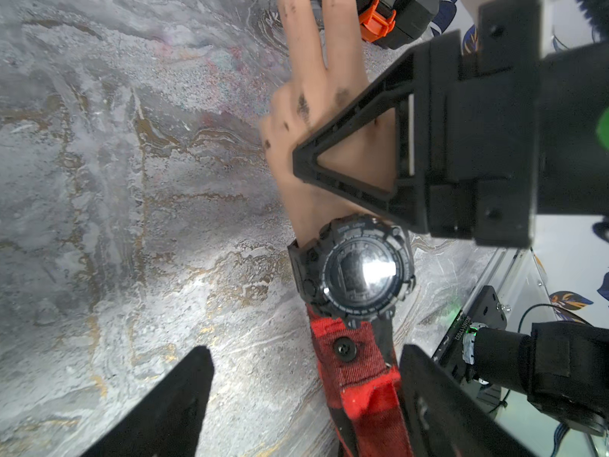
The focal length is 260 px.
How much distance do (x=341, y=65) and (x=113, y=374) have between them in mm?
219

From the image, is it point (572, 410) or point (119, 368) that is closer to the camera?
point (119, 368)

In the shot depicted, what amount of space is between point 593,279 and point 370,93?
0.627 m

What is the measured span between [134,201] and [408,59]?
0.182 meters

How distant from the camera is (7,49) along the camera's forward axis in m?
0.149

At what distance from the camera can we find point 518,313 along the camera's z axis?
442 millimetres

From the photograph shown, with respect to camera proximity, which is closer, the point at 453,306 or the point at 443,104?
the point at 443,104

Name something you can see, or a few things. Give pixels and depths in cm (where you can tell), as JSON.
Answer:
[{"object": "watch", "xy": [359, 272]}, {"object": "red plaid sleeve", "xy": [359, 380], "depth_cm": 14.6}]

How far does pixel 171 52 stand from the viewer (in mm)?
197

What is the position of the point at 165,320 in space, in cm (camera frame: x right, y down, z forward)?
(-9.5, 5.8, 17.8)

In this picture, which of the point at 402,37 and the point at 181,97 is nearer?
the point at 181,97

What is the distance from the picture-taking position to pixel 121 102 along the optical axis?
0.177 m

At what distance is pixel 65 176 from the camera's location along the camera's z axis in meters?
0.158

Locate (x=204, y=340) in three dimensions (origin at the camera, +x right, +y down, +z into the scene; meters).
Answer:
(-0.072, 0.075, 0.190)

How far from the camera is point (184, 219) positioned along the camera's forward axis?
0.190 meters

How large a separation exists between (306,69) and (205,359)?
0.143 meters

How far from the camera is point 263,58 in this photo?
9.43 inches

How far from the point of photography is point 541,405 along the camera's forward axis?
0.907ft
